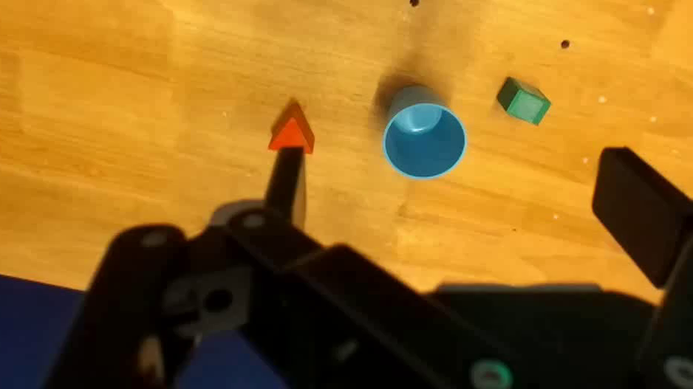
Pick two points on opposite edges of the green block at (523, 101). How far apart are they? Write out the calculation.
Real size ≈ 5.7 cm
Opposite edges: (499, 90), (546, 113)
Apparent size = sqrt((546 - 499)^2 + (113 - 90)^2) = 52 px
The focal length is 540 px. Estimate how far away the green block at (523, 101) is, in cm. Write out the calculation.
Depth = focal length * real size / apparent size = 540 * 5.7 / 52 = 59.2 cm
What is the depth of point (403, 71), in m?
0.585
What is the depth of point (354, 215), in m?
0.656
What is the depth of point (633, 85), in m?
0.583
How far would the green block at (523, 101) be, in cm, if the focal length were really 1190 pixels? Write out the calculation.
Depth = focal length * real size / apparent size = 1190 * 5.7 / 52 = 130.4 cm
